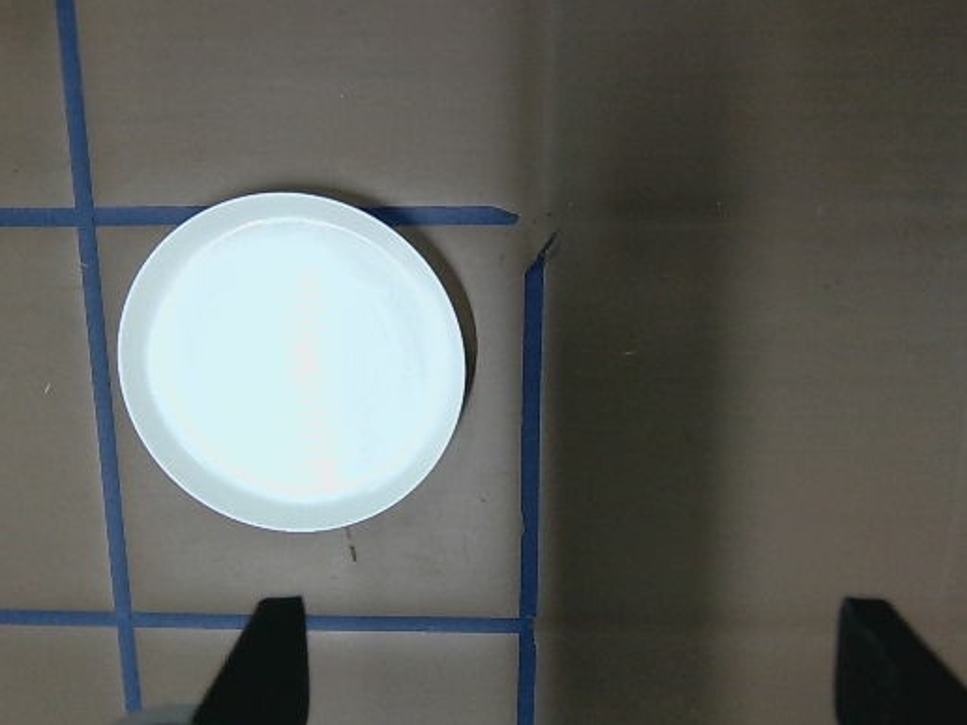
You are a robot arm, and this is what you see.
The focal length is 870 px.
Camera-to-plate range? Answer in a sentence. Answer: The depth is 463mm.
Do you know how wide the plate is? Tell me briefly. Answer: Roughly 182mm.
